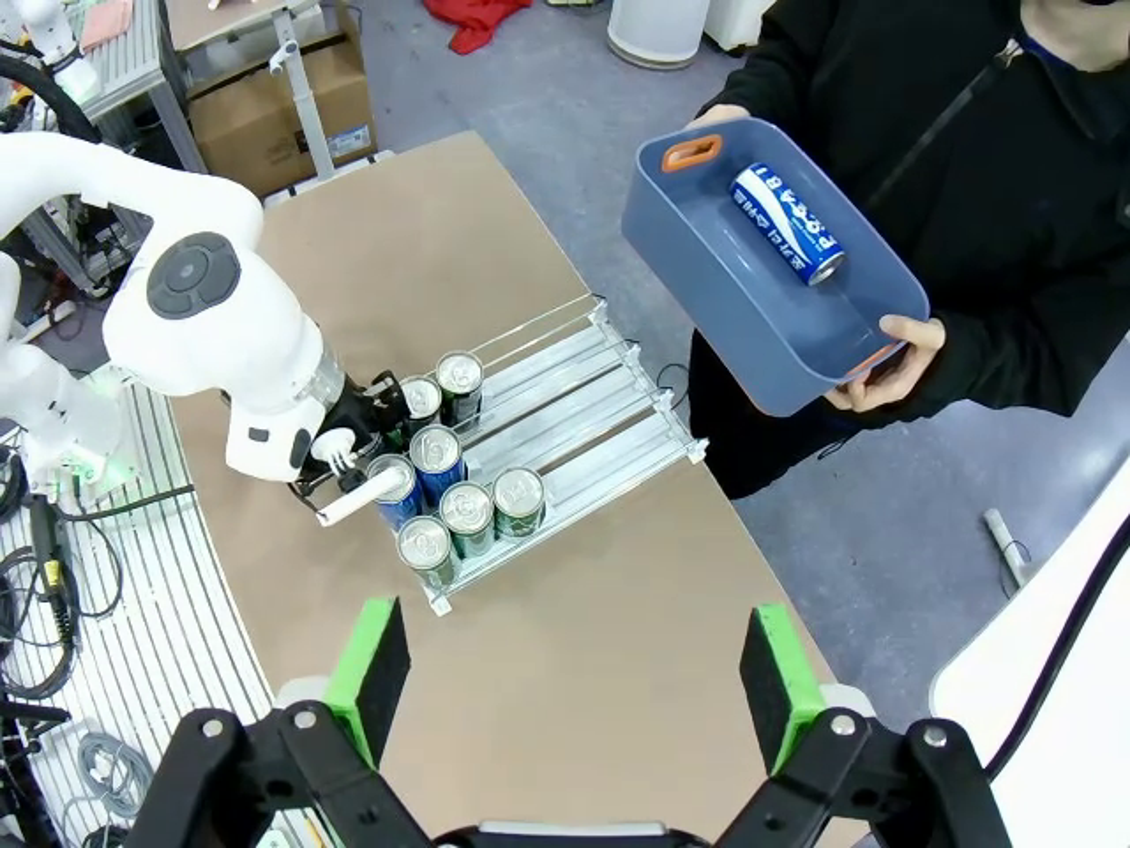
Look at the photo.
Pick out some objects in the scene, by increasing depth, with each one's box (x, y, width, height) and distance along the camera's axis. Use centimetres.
- green beverage can: [397, 516, 59, 76]; 58.2 cm
- green beverage can: [440, 482, 56, 76]; 59.8 cm
- blue beverage can: [365, 454, 59, 76]; 60.4 cm
- blue beverage can: [731, 163, 115, 123]; 60.5 cm
- green beverage can: [493, 468, 53, 71]; 61.1 cm
- blue beverage can: [410, 424, 56, 83]; 61.6 cm
- green beverage can: [401, 376, 42, 60]; 64.9 cm
- green beverage can: [436, 352, 48, 76]; 66.7 cm
- white metal rack: [424, 304, 280, 311]; 79.3 cm
- cardboard box: [189, 25, 187, 171]; 165.4 cm
- white trash bin: [607, 0, 103, 69]; 215.5 cm

